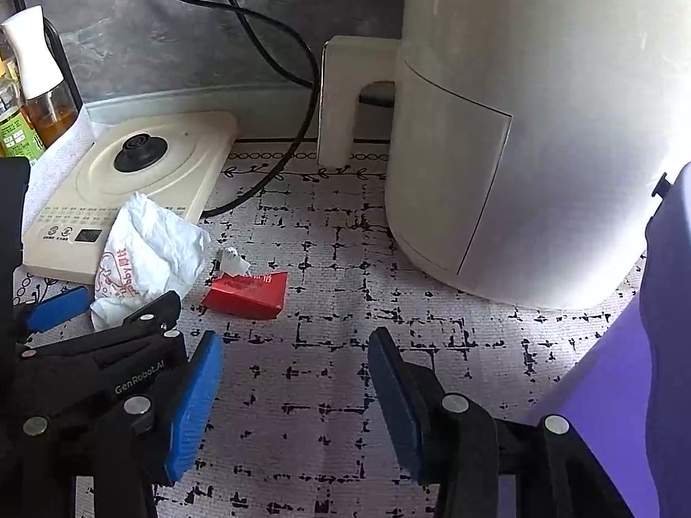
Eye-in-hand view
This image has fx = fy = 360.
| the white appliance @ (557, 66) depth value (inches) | 4.0 |
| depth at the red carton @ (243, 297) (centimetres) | 20.9 |
